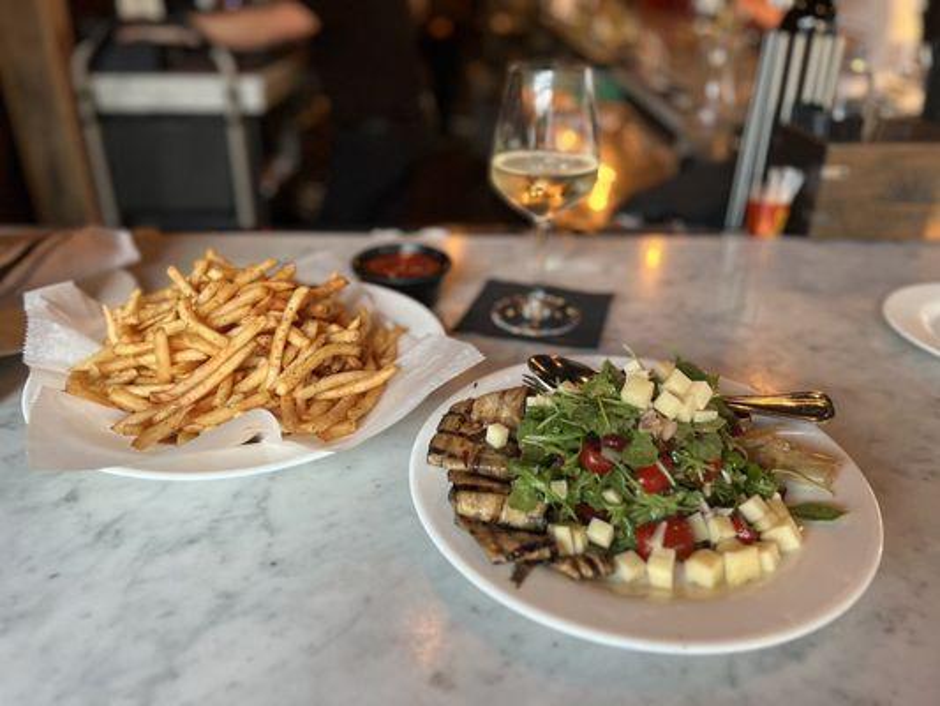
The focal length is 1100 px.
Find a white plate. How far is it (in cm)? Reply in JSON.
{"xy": [674, 618], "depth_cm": 56.4}
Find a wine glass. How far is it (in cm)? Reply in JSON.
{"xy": [544, 175], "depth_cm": 86.8}
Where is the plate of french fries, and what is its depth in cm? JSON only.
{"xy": [226, 369], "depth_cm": 70.6}
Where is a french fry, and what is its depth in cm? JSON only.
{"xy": [214, 362], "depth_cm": 71.0}
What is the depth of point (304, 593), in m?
0.619
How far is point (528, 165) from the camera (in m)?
0.880
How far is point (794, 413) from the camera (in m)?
0.702
